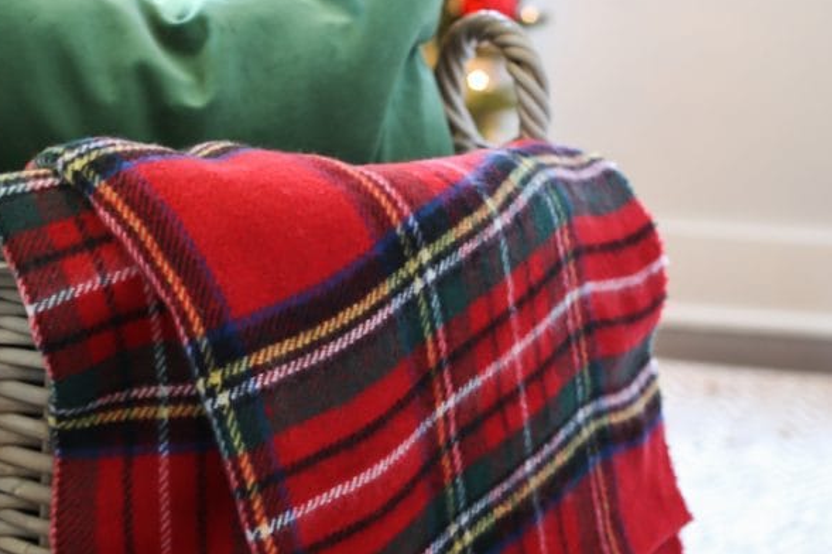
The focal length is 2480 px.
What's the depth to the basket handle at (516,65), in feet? approx. 6.1 ft
